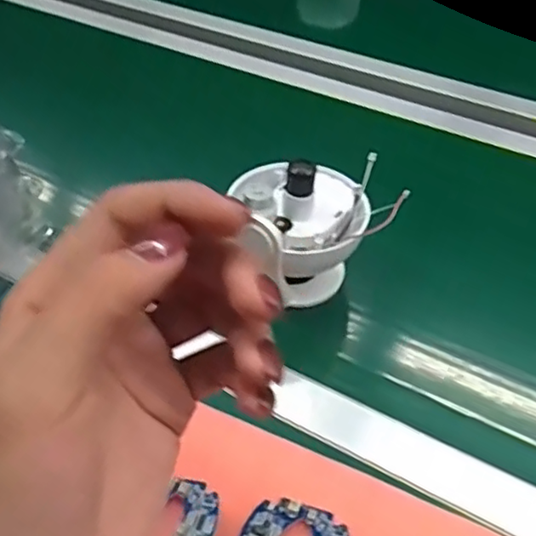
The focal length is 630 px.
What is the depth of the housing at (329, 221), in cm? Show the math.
Endpoints: (243, 247), (375, 153)
Actual size ≈ 14.0 cm
Apparent size = √((375 - 243)² + (247 - 153)²) = 162 px
Distance = focal length · actual size / apparent size = 630 · 14.0 / 162 = 54.4 cm
